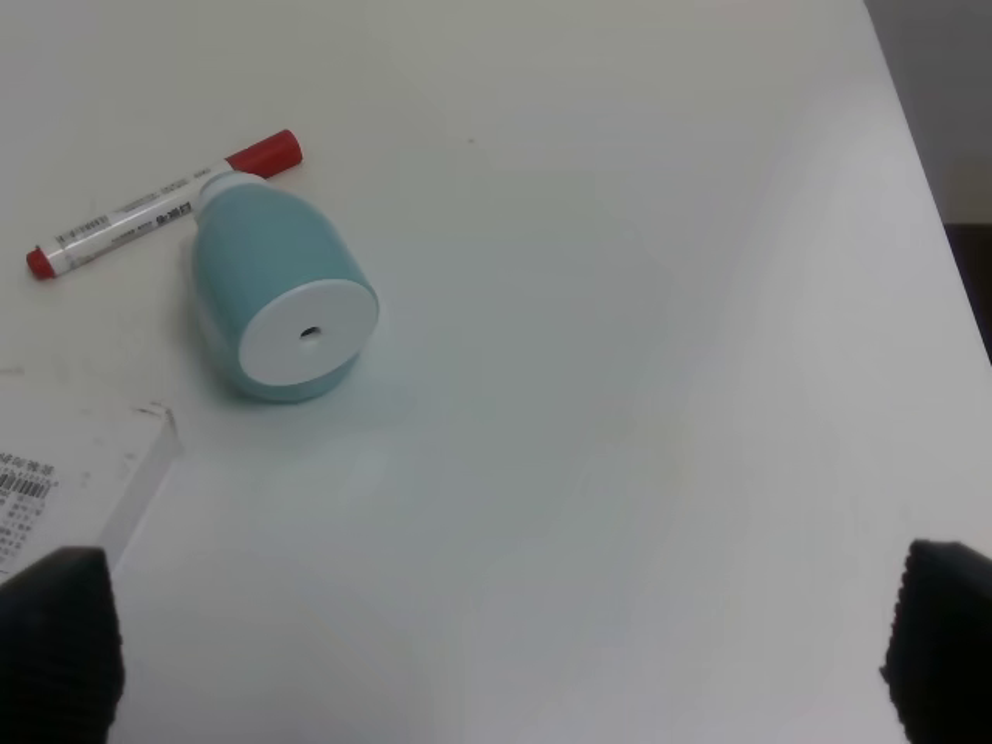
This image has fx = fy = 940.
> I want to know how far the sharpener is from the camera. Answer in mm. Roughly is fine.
365
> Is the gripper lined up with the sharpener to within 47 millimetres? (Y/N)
N
